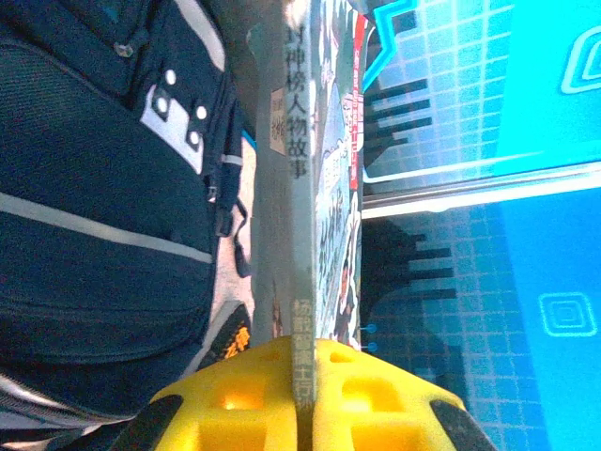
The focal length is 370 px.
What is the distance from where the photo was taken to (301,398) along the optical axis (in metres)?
0.063

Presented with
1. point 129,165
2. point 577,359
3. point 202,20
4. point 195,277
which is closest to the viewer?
point 129,165

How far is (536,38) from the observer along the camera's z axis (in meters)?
0.466

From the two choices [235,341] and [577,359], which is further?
[577,359]

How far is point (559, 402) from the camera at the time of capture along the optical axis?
1.945 feet

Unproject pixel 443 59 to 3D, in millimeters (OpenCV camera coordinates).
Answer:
(199, -229, 503)

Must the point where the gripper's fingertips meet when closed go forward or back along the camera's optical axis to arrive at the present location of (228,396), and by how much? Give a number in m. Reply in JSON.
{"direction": "back", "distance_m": 0.022}

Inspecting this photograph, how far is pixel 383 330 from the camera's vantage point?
2.465 ft

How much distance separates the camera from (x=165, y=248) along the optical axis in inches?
12.04

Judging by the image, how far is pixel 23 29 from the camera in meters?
0.219

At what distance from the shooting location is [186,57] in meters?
0.389

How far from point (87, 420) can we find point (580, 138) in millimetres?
799

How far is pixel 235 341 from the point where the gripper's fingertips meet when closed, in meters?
0.412

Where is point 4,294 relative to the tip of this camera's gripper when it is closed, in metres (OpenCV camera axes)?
(-0.158, 0.002, 0.098)

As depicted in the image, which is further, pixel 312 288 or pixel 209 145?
pixel 209 145

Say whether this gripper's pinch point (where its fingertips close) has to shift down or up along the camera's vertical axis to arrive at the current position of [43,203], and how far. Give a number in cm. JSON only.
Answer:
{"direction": "up", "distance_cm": 4.7}

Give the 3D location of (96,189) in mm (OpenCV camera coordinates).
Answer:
(-140, -25, 249)

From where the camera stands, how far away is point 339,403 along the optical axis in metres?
0.062

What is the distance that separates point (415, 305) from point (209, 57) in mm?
591

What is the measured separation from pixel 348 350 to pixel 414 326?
2.325 feet

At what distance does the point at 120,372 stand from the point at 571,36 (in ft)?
2.039

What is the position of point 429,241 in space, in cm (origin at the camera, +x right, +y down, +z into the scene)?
(27.9, 3.5, 78.9)

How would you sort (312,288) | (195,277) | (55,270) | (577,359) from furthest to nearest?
(577,359) > (195,277) > (55,270) > (312,288)

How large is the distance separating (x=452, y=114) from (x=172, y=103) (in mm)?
449

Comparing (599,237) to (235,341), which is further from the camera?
(599,237)

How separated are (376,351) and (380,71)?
0.525 m

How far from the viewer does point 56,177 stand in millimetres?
224
